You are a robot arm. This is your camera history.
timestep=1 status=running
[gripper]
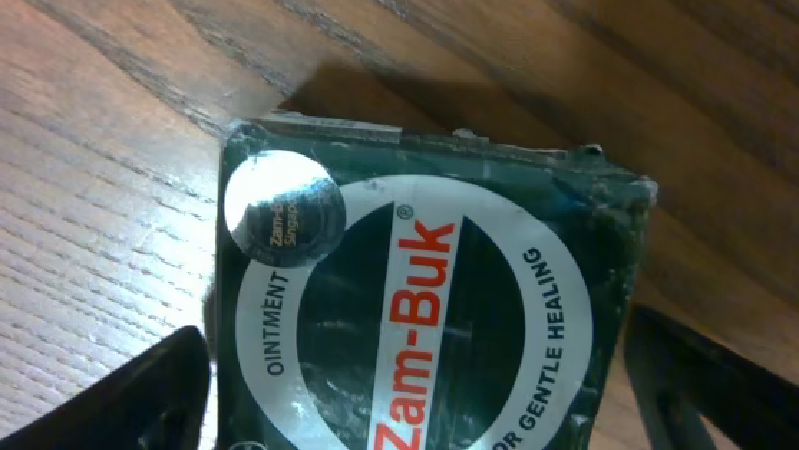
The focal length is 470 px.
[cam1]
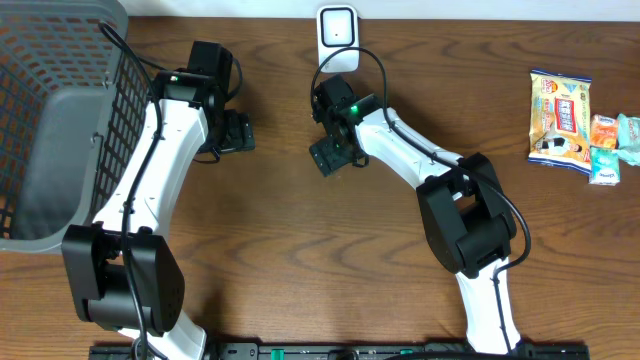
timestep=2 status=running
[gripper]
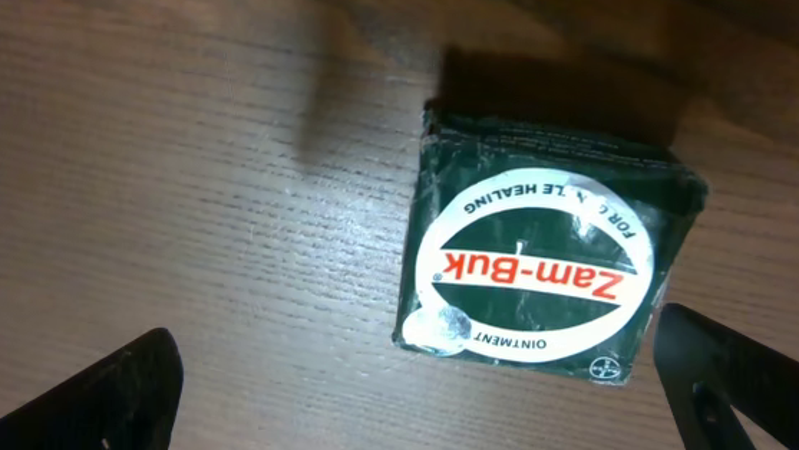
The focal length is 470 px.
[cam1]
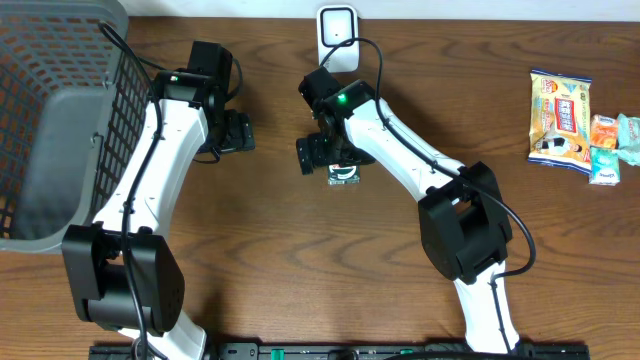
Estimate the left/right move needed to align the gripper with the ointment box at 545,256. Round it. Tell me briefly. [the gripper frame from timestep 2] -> Should be 3cm to the right.
